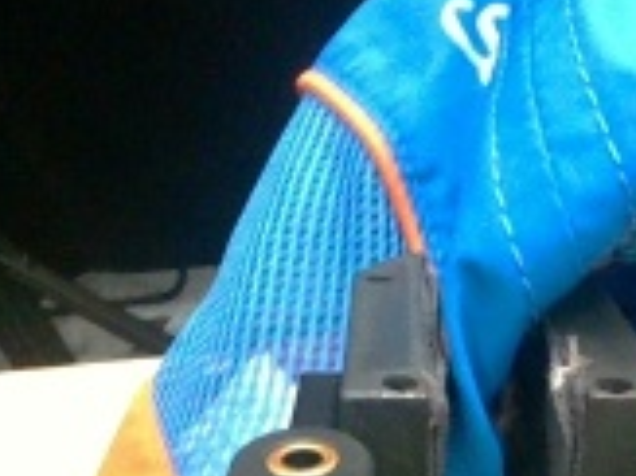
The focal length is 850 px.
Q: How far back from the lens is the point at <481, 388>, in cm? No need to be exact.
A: 9cm
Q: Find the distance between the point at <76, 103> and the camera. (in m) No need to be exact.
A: 1.42m
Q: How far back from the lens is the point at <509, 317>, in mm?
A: 88mm
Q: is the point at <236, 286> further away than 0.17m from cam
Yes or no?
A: No
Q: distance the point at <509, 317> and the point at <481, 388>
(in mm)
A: 8mm
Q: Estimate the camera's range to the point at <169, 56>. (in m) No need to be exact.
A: 1.33m
